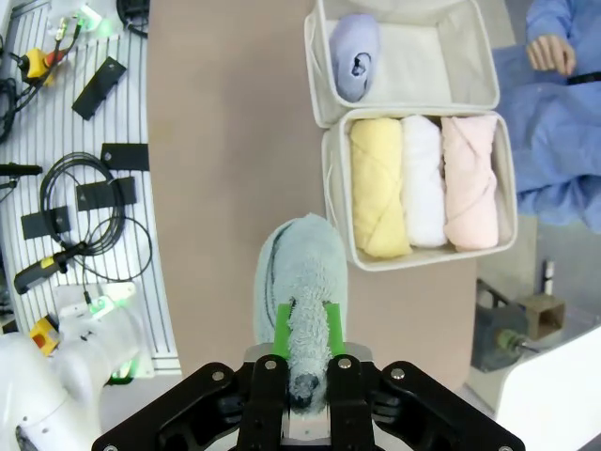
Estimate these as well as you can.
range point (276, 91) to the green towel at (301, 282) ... 47.9 centimeters.
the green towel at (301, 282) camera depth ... 15.1 centimeters.
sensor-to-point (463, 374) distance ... 65.6 centimeters.
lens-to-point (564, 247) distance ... 169.2 centimeters.
